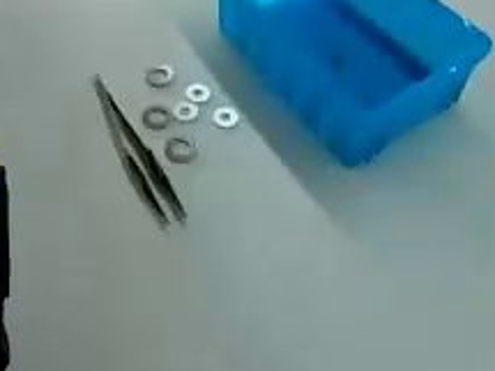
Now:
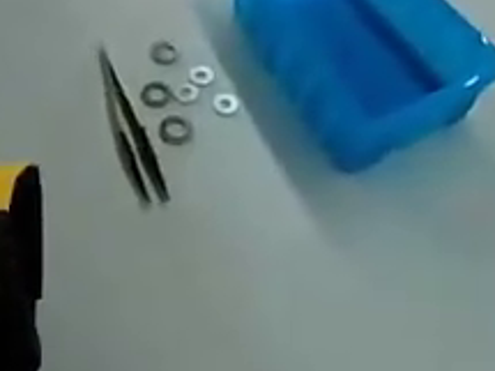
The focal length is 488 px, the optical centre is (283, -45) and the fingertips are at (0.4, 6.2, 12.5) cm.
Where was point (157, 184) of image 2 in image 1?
[172, 203]
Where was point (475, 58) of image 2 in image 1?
[460, 43]
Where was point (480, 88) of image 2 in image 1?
[468, 70]
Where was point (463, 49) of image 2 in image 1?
[448, 36]
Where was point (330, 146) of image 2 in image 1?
[331, 144]
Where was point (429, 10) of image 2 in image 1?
[410, 3]
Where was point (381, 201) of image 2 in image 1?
[386, 191]
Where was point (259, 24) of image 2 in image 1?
[247, 37]
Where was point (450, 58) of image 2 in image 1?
[436, 46]
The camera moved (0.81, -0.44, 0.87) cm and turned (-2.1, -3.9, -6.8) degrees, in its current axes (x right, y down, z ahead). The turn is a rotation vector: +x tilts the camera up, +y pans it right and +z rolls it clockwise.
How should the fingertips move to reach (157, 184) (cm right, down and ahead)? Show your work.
In image 1: (172, 203)
Lens distortion: too large to triangulate
Estimated depth ≈ 23.3 cm
Right of the camera ≈ -6.7 cm
Down from the camera ≈ 12.2 cm
From the fingertips = (right, down, depth) - fingertips = (-6.7, 12.2, 23.3) - (0.4, 6.2, 12.5) = (-7.1, 6.0, 10.8) cm
Between the fingers? no
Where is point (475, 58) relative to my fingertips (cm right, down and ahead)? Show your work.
In image 1: (460, 43)
Lens distortion: too large to triangulate
Estimated depth ≈ 29.6 cm
Right of the camera ≈ 12.5 cm
Down from the camera ≈ 6.7 cm
From the fingertips = (right, down, depth) - fingertips = (12.5, 6.7, 29.6) - (0.4, 6.2, 12.5) = (12.1, 0.5, 17.1) cm
Between the fingers? no
